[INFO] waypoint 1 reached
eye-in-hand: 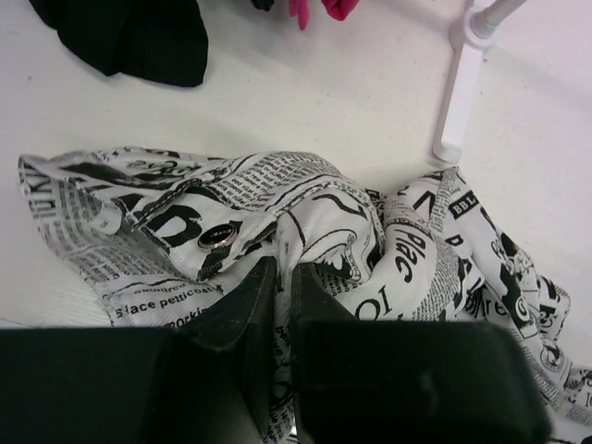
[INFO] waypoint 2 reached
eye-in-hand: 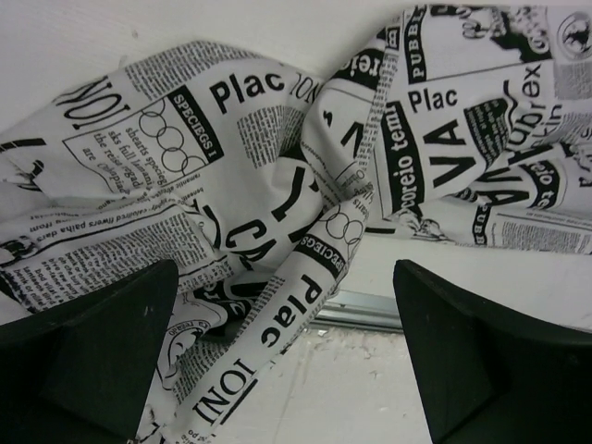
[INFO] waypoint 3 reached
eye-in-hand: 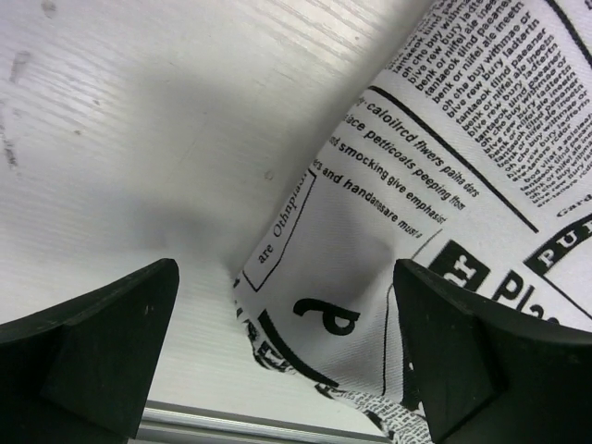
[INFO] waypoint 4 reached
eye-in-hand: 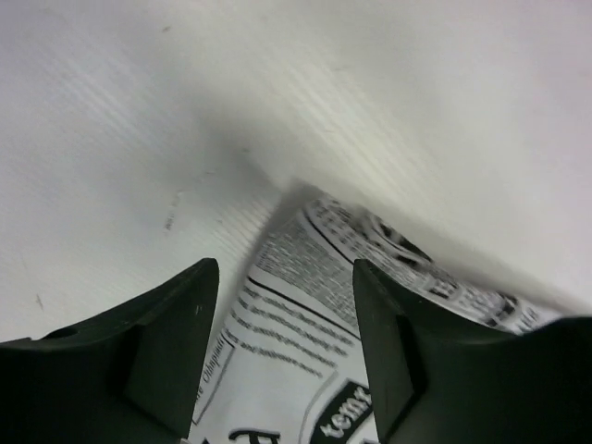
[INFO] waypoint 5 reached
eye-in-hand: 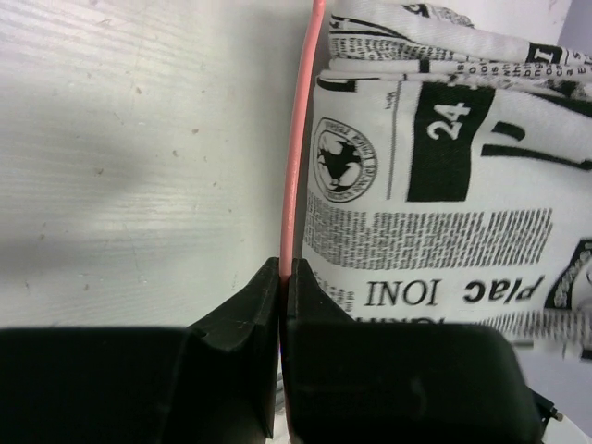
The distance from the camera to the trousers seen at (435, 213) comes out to 20 cm.
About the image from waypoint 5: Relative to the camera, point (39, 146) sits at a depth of 14 cm.
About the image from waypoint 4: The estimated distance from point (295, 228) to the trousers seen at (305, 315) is 5 cm.
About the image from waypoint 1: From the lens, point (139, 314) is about 16 cm away.
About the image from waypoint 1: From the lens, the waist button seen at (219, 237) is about 15 cm away.
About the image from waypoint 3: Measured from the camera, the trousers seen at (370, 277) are 15 cm away.
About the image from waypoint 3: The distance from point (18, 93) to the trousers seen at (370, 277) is 15 cm.
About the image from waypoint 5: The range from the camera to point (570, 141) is 19 cm.
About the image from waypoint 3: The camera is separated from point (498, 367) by 7 cm.
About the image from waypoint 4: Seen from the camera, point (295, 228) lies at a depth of 19 cm.
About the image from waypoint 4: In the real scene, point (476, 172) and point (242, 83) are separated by 14 cm, point to point.
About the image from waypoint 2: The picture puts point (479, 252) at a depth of 40 cm.
